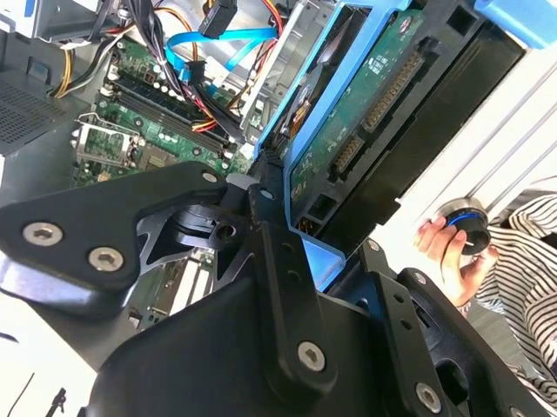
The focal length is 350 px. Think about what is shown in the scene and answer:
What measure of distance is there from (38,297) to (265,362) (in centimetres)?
4.2

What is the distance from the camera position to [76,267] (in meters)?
0.061

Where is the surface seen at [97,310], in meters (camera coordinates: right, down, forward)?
(-0.033, 0.019, 0.063)

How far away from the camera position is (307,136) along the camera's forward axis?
137mm

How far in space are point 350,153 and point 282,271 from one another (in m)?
0.050

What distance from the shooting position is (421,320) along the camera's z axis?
0.107m

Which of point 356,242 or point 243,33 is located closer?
point 356,242

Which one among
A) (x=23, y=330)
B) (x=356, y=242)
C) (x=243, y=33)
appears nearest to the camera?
(x=23, y=330)

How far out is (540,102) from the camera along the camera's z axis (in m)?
0.405

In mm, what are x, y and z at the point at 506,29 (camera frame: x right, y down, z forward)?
(57, -44, 85)

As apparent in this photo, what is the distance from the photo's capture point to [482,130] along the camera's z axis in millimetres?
424

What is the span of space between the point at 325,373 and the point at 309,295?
0.062ft

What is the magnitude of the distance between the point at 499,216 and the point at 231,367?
0.864 metres

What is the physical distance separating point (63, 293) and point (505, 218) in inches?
34.97

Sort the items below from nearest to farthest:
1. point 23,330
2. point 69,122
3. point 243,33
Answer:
1. point 23,330
2. point 243,33
3. point 69,122

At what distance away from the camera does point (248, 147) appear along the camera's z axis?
0.341m

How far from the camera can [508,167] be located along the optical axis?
1.475ft

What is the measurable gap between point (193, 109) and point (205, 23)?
164mm

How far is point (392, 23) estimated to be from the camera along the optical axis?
4.27 inches

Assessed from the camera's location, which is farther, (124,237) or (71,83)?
(71,83)

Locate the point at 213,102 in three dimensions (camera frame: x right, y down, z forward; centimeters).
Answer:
(-6.1, -10.2, 33.4)

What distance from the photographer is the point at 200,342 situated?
6.2 cm

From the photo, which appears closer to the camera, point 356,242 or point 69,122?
point 356,242
